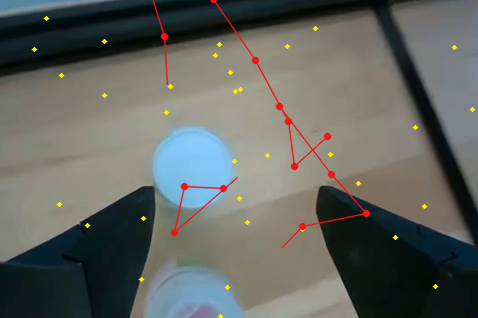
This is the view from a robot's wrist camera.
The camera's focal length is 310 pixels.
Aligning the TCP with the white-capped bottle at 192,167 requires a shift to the left.
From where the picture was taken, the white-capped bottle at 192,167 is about 10 cm away.
